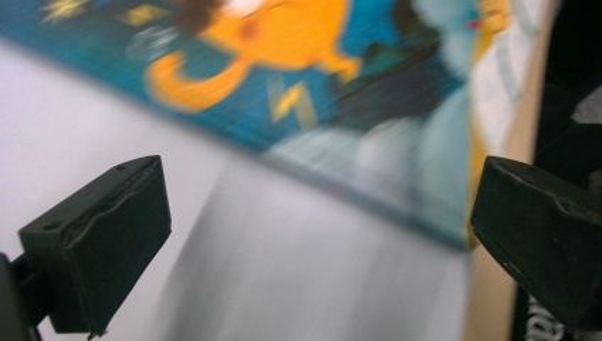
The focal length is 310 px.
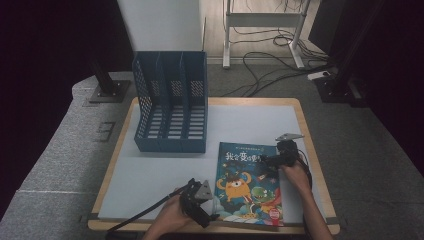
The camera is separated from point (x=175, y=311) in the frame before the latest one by 0.115 m.
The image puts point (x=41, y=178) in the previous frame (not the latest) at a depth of 0.132 m.
